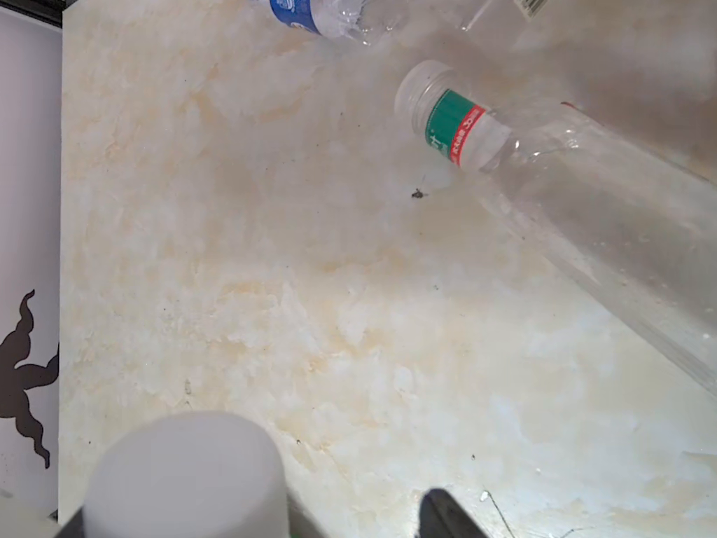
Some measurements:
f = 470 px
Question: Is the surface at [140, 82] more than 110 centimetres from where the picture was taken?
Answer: no

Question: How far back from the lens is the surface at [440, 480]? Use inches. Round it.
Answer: 13 inches

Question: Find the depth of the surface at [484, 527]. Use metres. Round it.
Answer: 0.32 metres

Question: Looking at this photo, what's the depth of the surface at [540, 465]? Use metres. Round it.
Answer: 0.30 metres

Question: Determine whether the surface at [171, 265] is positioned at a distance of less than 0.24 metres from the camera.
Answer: no

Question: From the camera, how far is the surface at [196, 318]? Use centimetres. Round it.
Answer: 45 centimetres

